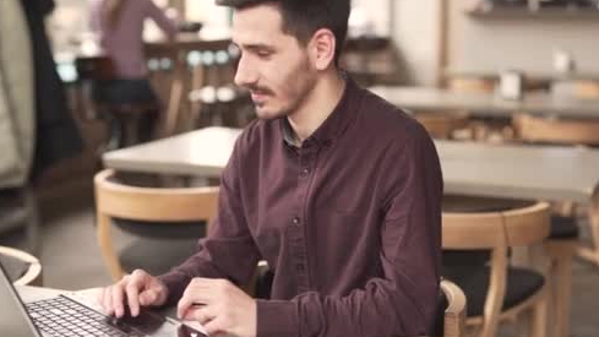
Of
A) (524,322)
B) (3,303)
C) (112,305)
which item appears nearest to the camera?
(3,303)

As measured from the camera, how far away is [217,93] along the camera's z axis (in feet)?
23.8

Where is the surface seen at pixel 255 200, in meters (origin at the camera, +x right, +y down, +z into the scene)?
(-0.07, 0.05, 1.80)

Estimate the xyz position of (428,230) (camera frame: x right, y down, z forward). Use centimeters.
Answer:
(19, 9, 158)

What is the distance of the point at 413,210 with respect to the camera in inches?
62.4

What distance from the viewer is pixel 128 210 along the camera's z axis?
2803mm

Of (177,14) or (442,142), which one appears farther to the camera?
(177,14)

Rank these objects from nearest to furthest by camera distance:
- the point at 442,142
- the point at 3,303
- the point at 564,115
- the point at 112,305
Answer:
the point at 3,303 < the point at 112,305 < the point at 442,142 < the point at 564,115

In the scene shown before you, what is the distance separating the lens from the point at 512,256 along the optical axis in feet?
10.6

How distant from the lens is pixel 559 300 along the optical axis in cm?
338

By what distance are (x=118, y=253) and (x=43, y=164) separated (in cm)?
197

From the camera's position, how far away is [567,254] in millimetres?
3296

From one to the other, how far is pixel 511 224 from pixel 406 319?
1.04 meters

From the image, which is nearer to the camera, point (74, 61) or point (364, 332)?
point (364, 332)

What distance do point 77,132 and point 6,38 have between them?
1.97 feet

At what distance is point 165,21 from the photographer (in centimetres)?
662

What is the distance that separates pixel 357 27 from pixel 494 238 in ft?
29.0

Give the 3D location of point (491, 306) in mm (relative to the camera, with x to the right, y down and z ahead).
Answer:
(463, 334, 2559)

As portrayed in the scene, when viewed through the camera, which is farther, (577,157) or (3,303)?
(577,157)

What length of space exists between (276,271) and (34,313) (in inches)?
17.1

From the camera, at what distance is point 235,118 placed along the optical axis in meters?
7.74

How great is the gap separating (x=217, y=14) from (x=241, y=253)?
27.6ft

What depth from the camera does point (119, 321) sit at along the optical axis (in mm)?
1488
